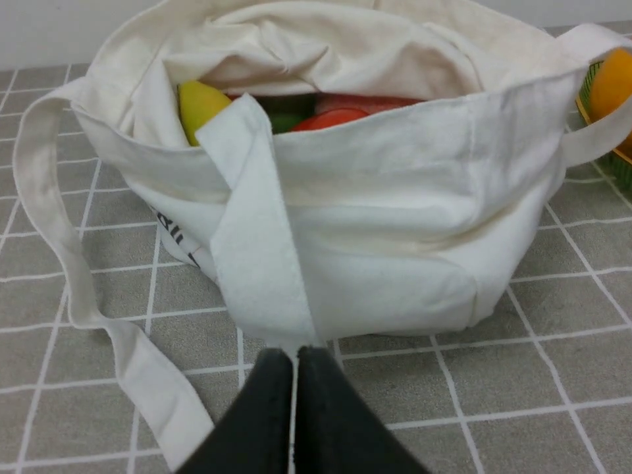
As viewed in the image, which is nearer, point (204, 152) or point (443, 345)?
point (204, 152)

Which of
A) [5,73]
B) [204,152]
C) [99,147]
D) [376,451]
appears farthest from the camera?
[5,73]

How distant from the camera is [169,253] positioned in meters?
0.336

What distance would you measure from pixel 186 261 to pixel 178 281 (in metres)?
0.014

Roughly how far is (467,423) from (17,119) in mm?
388

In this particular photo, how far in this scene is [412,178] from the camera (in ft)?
0.765

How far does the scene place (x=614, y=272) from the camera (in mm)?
332

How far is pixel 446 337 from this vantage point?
11.66 inches

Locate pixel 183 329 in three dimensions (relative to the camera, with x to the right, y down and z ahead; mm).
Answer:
(-67, 47, 296)

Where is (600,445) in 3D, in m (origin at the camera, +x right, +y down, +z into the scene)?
(0.118, 0.087, 0.255)

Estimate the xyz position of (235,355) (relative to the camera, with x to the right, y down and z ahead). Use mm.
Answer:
(-39, 57, 284)

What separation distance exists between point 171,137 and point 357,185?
8.2 cm

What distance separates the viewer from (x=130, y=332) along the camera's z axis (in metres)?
0.288

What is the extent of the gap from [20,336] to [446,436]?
0.210 m

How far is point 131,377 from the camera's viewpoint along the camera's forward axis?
0.270m

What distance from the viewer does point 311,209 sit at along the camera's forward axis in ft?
0.755

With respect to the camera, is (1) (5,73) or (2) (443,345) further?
(1) (5,73)

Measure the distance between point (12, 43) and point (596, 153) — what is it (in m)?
0.452

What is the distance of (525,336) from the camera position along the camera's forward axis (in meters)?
0.297

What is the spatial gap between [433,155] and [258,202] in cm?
7.7

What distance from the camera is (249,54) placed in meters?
0.303

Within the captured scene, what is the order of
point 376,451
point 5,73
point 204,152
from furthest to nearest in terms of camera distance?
point 5,73 → point 204,152 → point 376,451

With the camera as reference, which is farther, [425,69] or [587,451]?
[425,69]
